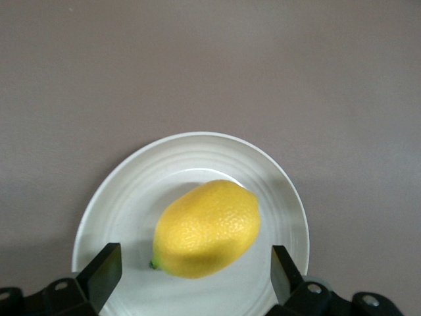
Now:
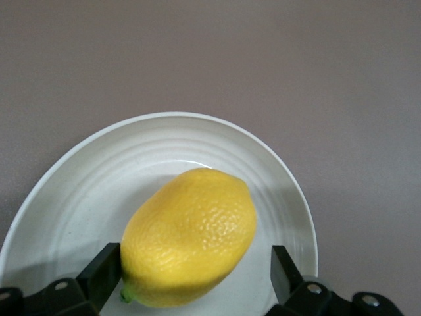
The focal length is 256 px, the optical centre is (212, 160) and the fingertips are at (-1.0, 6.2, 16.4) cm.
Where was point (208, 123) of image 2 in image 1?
[224, 139]
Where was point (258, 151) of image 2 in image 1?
[264, 161]
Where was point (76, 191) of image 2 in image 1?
[122, 193]
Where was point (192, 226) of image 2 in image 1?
[211, 221]
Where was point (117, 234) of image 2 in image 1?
[152, 224]
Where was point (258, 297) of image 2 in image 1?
[260, 277]
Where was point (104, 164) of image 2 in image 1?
[142, 172]
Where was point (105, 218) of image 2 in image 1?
[143, 213]
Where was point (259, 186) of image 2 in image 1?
[262, 186]
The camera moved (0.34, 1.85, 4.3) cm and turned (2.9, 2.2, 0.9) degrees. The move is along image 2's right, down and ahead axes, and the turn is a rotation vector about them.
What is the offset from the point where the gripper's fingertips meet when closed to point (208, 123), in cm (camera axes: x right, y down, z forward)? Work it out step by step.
Match in image 1: (224, 139)
Lens distortion: small
Corrected for the turn = (224, 139) rotated by (-2.9, -2.2, -0.9) degrees = (214, 152)
Shift in y = 152 - 123 = 29 px
Pixels from centre = 152 - 160 = -8 px
Depth = (focal length * move down - pixels from centre * move ahead) / shift = (256 * 1.85 - (-8) * 4.3) / 29 = (473.6 - (-34.4)) / 29 = 508 / 29 = 17.5 cm
Right of the camera = (x - centre x) * depth / focal length = (208 - 212) * 17.5 / 256 = -0.3 cm
Down from the camera = (y - centre y) * depth / focal length = (123 - 160) * 17.5 / 256 = -2.5 cm
From the fingertips = (right, down, depth) - fingertips = (-0.3, -2.5, 17.5) - (-1.0, 6.2, 16.4) = (0.7, -8.7, 1.1) cm
If I closed now, would that point be between the fingertips? no
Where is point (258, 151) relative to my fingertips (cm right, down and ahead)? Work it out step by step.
Match in image 1: (264, 161)
Lens distortion: small
Corrected for the turn = (264, 161) rotated by (-2.9, -2.2, -0.9) degrees = (254, 173)
Shift in y = 173 - 151 = 22 px
Pixels from centre = 173 - 160 = 13 px
Depth = (focal length * move down - pixels from centre * move ahead) / shift = (256 * 1.85 - 13 * 4.3) / 22 = (473.6 - 55.9) / 22 = 417.7 / 22 = 19.0 cm
Right of the camera = (x - centre x) * depth / focal length = (258 - 212) * 19.0 / 256 = 3.4 cm
Down from the camera = (y - centre y) * depth / focal length = (151 - 160) * 19.0 / 256 = -0.7 cm
From the fingertips = (right, down, depth) - fingertips = (3.4, -0.7, 19.0) - (-1.0, 6.2, 16.4) = (4.4, -6.9, 2.6) cm
If I closed now, would that point be between the fingertips? no
